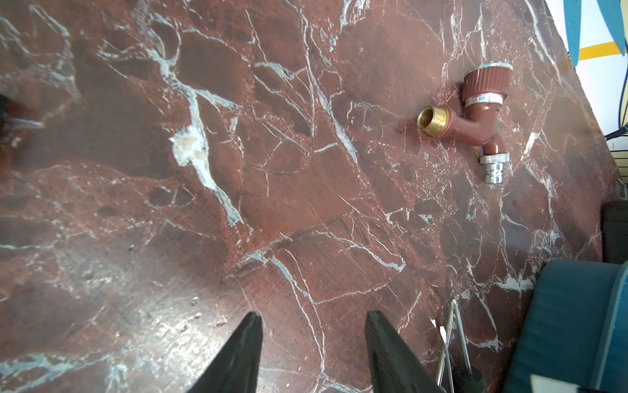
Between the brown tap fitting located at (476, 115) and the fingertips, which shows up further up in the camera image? the brown tap fitting located at (476, 115)
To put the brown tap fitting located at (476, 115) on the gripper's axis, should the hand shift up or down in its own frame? up
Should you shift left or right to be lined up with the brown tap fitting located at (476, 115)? right
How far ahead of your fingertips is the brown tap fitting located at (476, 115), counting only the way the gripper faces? roughly 16.2 cm
